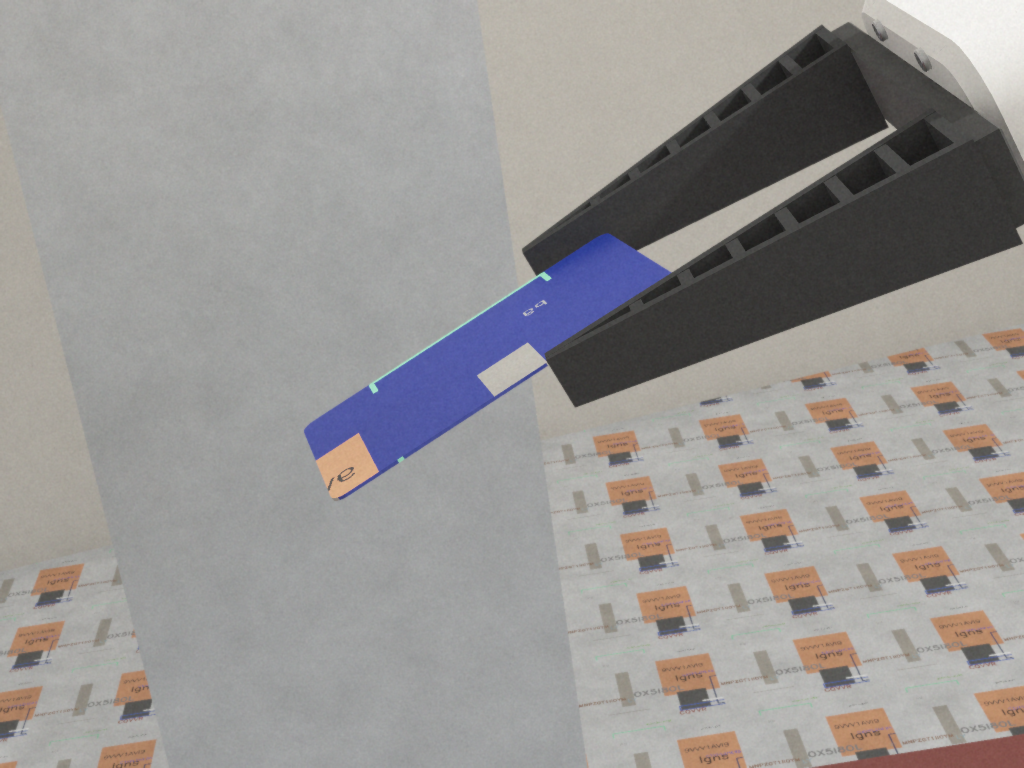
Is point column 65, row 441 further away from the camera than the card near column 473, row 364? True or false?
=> true
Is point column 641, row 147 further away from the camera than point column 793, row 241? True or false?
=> true
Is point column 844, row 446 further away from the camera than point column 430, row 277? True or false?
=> true
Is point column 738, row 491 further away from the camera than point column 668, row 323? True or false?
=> true
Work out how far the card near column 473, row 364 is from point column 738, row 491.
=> ~2.44m
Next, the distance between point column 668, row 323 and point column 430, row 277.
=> ~1.35m
